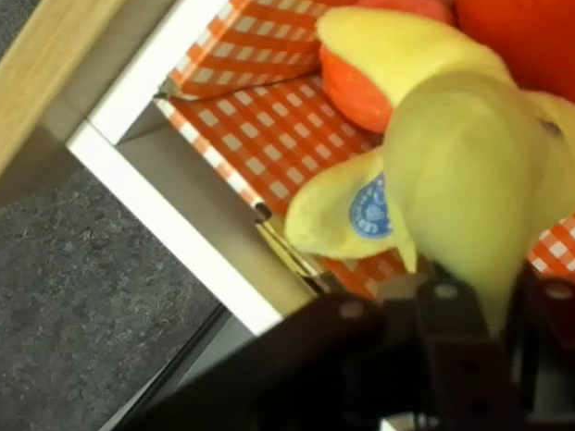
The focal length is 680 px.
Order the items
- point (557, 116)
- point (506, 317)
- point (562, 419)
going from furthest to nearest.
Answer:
point (557, 116), point (506, 317), point (562, 419)

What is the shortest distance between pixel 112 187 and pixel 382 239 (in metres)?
0.10

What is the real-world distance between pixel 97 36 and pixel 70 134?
52 mm

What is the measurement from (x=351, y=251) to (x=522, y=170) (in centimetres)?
6.8

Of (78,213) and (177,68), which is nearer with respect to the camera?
(177,68)

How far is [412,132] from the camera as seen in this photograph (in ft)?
0.50

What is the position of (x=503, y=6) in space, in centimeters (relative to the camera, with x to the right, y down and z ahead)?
(6.4, -6.2, 19.4)

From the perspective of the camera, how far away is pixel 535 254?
0.952 feet

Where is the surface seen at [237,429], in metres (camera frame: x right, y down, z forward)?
(-0.007, 0.029, 0.094)

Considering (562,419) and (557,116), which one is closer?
(562,419)

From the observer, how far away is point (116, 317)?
1.35m

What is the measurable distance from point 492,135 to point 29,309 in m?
1.40

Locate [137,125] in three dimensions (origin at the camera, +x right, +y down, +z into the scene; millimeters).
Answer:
(-49, -30, 226)

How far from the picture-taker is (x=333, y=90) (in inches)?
9.61

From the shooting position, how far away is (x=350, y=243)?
20.1cm

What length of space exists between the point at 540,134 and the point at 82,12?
4.74 inches

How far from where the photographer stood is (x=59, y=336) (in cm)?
141.5

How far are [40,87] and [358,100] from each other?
0.10 meters

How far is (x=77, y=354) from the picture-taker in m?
1.42

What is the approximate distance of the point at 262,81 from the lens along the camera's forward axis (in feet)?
0.78

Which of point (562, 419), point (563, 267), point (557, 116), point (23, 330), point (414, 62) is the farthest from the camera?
point (23, 330)

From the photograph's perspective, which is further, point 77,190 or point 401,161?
point 77,190

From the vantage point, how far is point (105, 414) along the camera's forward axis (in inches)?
57.15
